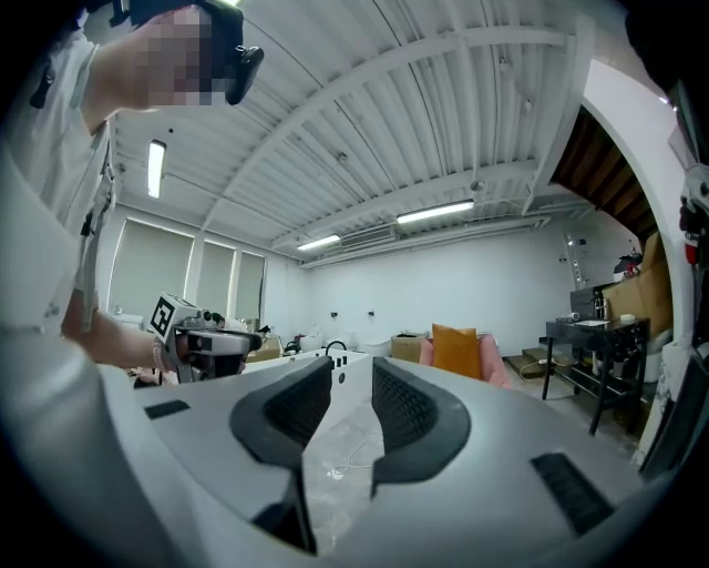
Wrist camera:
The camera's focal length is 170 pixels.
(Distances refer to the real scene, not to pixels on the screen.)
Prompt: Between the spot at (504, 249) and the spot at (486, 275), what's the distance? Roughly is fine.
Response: 0.7 meters

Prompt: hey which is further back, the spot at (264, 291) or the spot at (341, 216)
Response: The spot at (264, 291)

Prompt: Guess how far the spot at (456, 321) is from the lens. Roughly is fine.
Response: 3.1 meters

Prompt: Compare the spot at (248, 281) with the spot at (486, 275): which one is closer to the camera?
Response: The spot at (486, 275)

